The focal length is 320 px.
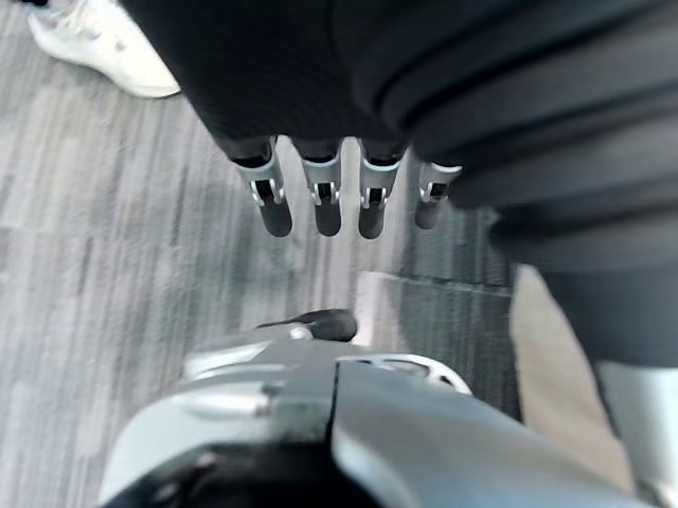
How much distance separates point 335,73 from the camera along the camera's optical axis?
0.065 meters

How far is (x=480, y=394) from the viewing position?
55.7 centimetres

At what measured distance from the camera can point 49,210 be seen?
0.547 meters

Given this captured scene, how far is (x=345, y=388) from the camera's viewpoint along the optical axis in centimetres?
9.6

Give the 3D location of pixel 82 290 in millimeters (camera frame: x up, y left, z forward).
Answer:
(-44, 442, 534)

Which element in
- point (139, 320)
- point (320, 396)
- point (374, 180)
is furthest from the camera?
point (139, 320)

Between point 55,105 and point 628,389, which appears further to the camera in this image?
point 55,105

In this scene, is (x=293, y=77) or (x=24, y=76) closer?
(x=293, y=77)

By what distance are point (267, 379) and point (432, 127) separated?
0.083m

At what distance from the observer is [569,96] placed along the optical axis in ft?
0.161

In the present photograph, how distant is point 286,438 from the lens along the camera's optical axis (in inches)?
3.32

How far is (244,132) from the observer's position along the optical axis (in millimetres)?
85

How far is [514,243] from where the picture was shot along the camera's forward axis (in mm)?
68

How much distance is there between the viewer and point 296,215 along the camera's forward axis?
1.898 feet

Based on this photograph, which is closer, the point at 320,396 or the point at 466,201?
the point at 466,201

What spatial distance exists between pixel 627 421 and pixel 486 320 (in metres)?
0.541

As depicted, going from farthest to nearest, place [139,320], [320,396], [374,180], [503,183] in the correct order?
[139,320]
[374,180]
[320,396]
[503,183]

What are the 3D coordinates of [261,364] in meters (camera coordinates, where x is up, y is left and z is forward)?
(-0.039, 0.034, 0.124)

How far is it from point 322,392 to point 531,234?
68 mm

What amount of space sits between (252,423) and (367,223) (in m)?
0.130

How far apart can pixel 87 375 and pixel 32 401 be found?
95mm

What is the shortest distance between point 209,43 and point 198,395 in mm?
90

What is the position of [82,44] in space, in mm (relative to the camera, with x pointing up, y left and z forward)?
(371, 450, 538)
